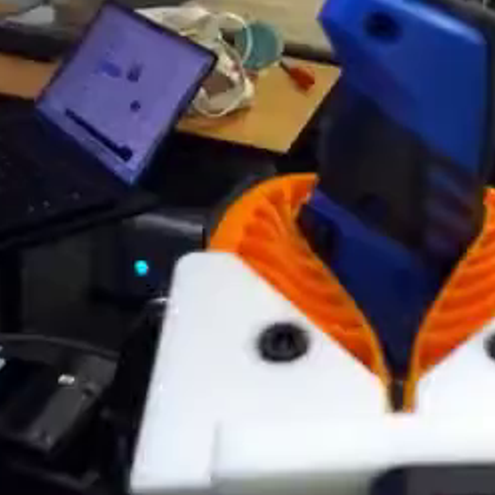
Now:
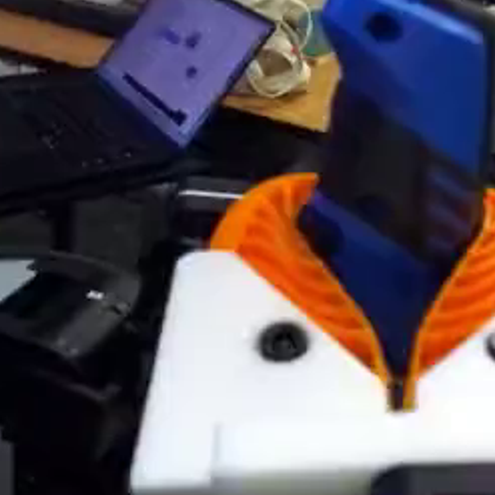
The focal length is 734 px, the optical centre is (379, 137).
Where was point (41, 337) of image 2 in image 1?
[16, 431]
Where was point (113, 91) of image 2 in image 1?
[55, 128]
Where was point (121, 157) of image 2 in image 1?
[68, 199]
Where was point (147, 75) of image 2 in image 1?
[89, 110]
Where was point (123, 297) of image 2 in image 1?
[93, 377]
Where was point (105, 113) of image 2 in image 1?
[48, 152]
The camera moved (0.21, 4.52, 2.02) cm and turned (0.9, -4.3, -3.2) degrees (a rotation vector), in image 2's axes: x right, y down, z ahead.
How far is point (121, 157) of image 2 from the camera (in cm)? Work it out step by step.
Same point in image 1: (68, 199)
Lens distortion: small
With the camera's turn undone = (68, 199) rotated by (-0.9, 4.3, 3.2) degrees = (128, 193)
Shift in y = 193 - 157 = 36 px
Pixels from centre = 193 - 137 = 56 px
Depth = (focal length × move down - pixels from centre × move ahead) / shift = (734 × 4.52 - 56 × 2.02) / 36 = (3317.68 - 113.12) / 36 = 3204.56 / 36 = 89.0 cm
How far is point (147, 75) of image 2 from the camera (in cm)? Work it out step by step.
Same point in image 1: (89, 110)
Lens distortion: small
With the camera's turn undone = (89, 110) rotated by (-0.9, 4.3, 3.2) degrees = (153, 108)
Shift in y = 108 - 75 = 33 px
Pixels from centre = 108 - 137 = -29 px
Depth = (focal length × move down - pixels from centre × move ahead) / shift = (734 × 4.52 - (-29) × 2.02) / 33 = (3317.68 - (-58.58)) / 33 = 3376.26 / 33 = 102.3 cm
